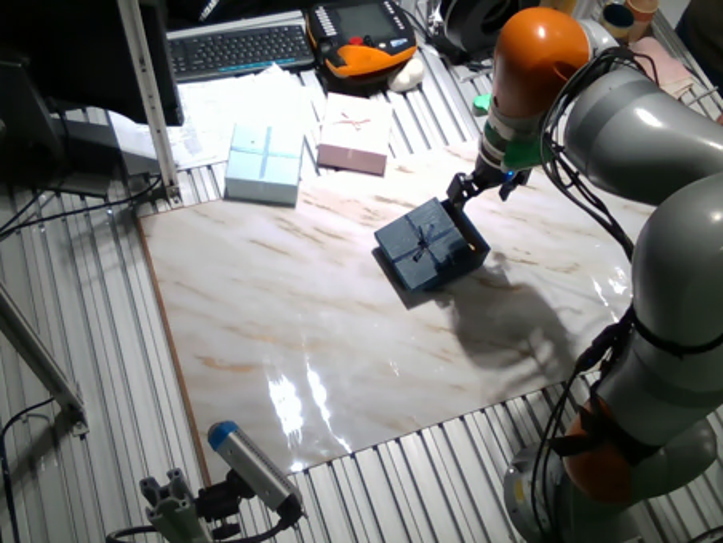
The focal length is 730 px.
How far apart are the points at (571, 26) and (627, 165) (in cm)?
24.7
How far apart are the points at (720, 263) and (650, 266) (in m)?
0.07
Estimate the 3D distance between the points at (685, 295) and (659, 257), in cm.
4.6
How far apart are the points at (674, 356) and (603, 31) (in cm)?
47.3
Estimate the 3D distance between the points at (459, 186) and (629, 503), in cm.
56.9
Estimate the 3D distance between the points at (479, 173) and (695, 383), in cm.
53.5
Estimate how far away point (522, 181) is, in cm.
130.0
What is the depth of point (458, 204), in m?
1.30
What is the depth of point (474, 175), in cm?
124.3
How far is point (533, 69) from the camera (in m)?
0.96
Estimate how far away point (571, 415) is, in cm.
99.5
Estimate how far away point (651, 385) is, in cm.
86.9
